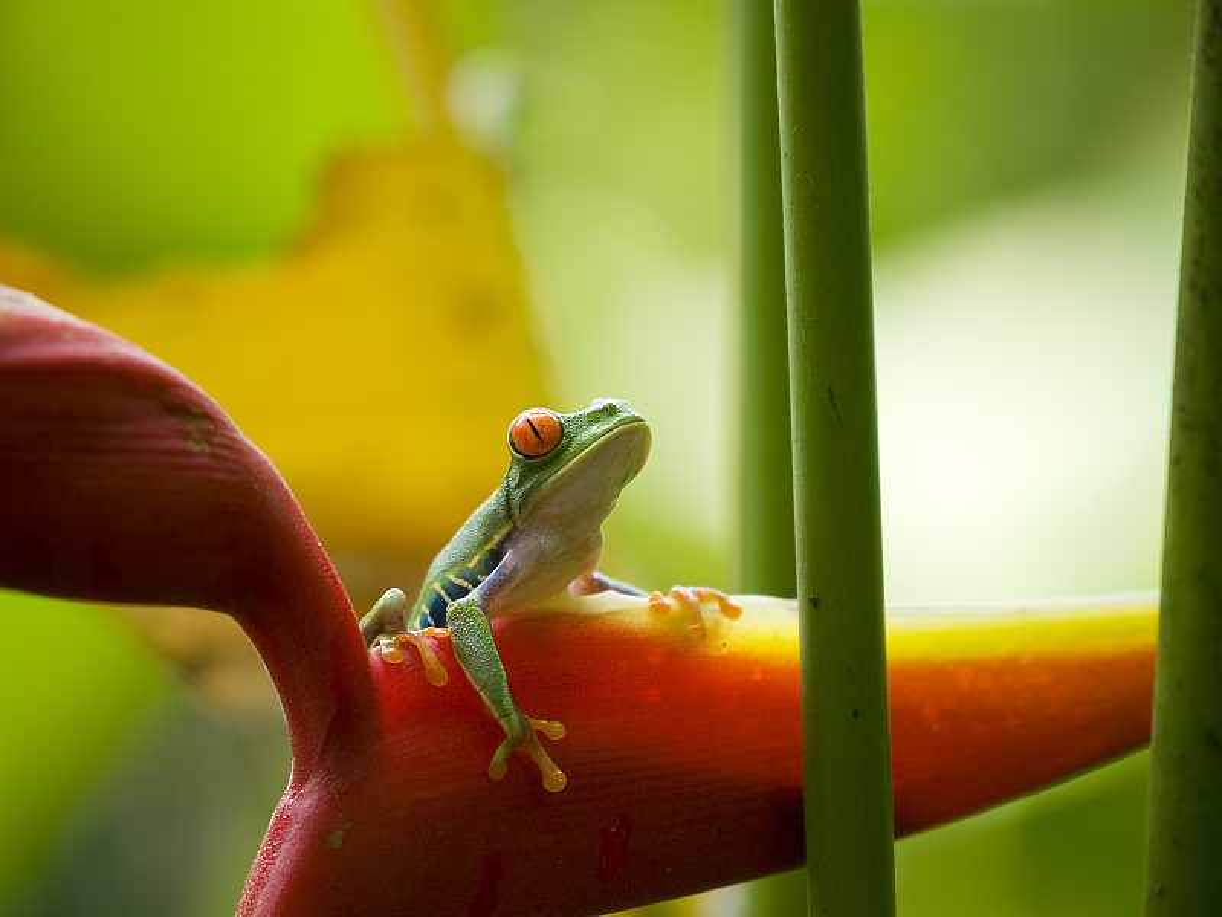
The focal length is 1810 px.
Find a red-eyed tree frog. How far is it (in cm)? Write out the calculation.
Location: (529, 557)
Edge pixels: (443, 682), (620, 401)
Span in pixels = sqrt((620 - 443)^2 + (682 - 401)^2) = 332 px
True span ≈ 3.9 cm
Depth = focal length * true span / span in pixels = 1810 * 3.9 / 332 = 21.3 cm
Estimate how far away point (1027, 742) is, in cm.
15.3
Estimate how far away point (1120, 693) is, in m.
0.156
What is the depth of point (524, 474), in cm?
21.5
